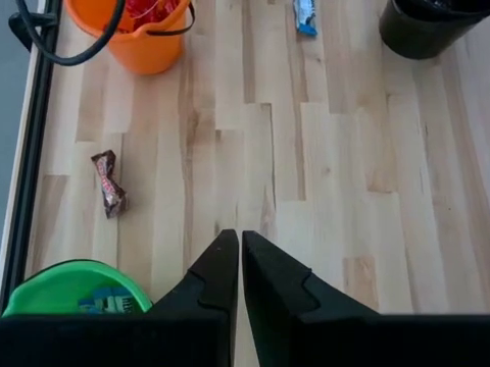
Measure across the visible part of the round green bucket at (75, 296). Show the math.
Real size ≈ 12.3 cm
Opposite edges: (16, 288), (139, 285)
Size in the image = √((139 - 16)² + (288 - 285)²) = 123 px
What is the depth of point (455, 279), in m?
0.436
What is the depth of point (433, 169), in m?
0.473
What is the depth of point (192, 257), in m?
0.463
